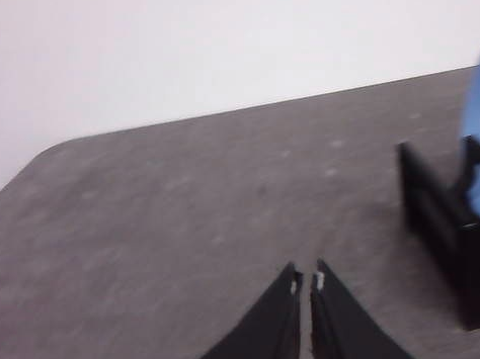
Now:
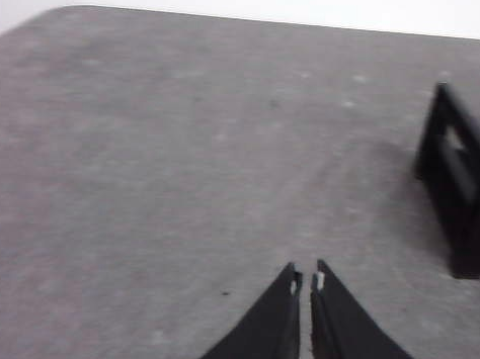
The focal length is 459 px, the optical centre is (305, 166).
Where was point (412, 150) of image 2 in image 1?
[399, 204]
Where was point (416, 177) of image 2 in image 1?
[409, 231]
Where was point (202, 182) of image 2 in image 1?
[209, 291]
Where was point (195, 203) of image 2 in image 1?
[207, 315]
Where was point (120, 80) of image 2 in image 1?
[116, 206]
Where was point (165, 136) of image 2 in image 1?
[167, 252]
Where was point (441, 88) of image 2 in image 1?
[402, 149]
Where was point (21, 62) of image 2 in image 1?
[23, 212]
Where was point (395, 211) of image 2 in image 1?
[396, 273]
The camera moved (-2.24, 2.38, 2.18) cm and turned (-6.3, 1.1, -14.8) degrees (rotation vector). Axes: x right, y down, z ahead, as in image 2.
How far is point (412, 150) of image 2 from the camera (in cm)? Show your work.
In image 1: (399, 204)
Lens distortion: small
With the camera's turn undone = (399, 204) rotated by (6.3, -1.1, 14.8) degrees = (383, 175)
Disparity in x = 383 - 412 = -29 px
Pixels from centre = 383 - 305 = 78 px
Depth = (focal length * move right - pixels from centre * move ahead) / disparity = (459 * (-2.24) - 78 * 2.18) / (-29) = (-1028.16 - 170.04) / (-29) = -1198.2 / (-29) = 41.3 cm
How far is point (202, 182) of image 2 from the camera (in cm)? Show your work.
In image 1: (209, 291)
Lens distortion: small
With the camera's turn undone = (209, 291) rotated by (6.3, -1.1, 14.8) degrees = (180, 210)
Disparity in y = 210 - 182 = 28 px
Pixels from centre = 210 - 166 = 44 px
Depth = (focal length * move down - pixels from centre * move ahead) / disparity = (459 * 2.38 - 44 * 2.18) / 28 = (1092.42 - 95.92) / 28 = 996.5 / 28 = 35.6 cm
